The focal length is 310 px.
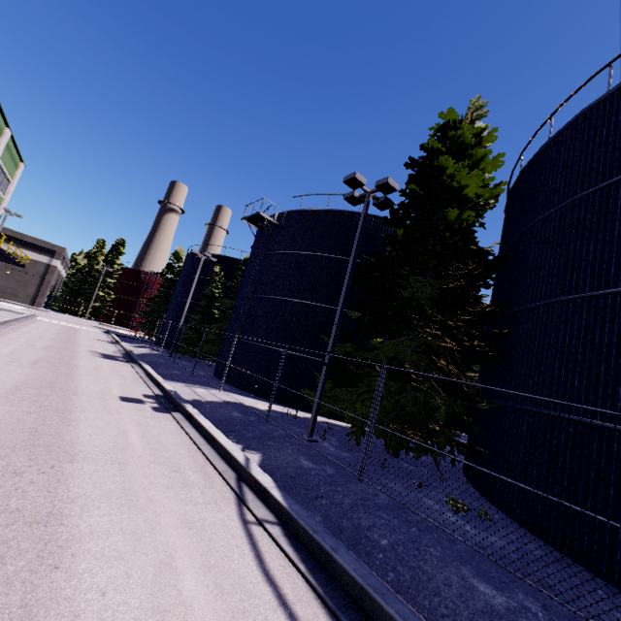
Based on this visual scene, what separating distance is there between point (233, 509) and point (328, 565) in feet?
6.16

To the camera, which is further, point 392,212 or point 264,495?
point 392,212

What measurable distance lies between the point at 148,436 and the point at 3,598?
5098 mm

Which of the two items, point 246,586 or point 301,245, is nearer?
point 246,586

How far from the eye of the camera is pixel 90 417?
7.95 metres

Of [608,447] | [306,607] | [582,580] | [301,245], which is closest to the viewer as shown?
[306,607]

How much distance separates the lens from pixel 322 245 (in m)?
19.2

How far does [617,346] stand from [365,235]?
1347cm

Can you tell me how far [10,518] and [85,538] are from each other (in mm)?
953

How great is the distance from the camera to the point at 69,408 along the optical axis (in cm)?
825

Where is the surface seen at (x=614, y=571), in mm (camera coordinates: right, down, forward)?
(5855, 5015, 5977)

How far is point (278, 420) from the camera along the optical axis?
1305 centimetres

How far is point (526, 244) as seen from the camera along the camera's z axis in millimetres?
10789

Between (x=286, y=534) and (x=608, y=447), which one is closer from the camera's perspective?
(x=286, y=534)

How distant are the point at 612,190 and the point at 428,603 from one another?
33.4ft

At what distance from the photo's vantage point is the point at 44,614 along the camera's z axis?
9.09 ft

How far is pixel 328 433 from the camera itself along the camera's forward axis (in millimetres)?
13141

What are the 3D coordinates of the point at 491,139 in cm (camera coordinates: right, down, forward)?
(836, -791, 1434)

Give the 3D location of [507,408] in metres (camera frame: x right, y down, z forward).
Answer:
(6.05, 3.02, 9.51)

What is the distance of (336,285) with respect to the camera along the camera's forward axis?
18359 mm

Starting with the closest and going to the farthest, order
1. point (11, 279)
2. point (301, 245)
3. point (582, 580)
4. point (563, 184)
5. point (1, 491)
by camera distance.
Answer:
point (1, 491)
point (582, 580)
point (563, 184)
point (301, 245)
point (11, 279)

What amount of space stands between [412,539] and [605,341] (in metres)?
6.26

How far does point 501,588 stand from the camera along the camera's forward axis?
4.88 m
